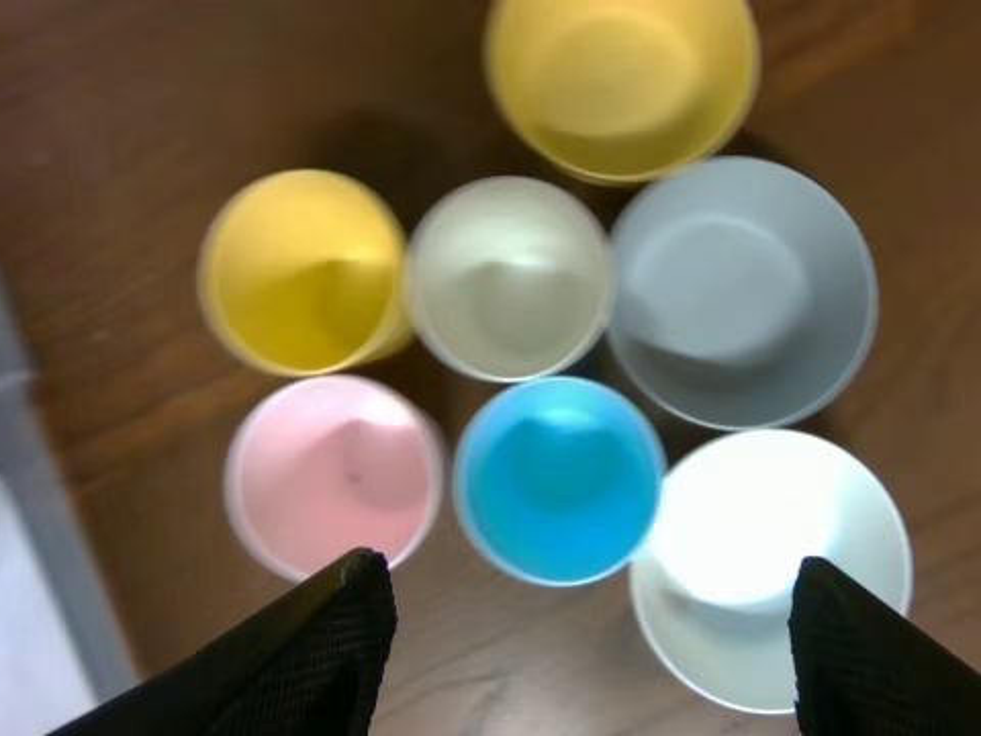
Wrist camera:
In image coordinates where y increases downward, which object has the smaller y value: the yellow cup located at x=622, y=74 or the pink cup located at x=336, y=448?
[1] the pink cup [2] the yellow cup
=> [2]
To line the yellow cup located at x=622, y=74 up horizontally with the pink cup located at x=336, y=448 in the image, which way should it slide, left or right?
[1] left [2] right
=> [1]
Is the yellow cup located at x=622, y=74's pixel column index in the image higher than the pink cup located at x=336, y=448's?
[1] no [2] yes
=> [2]
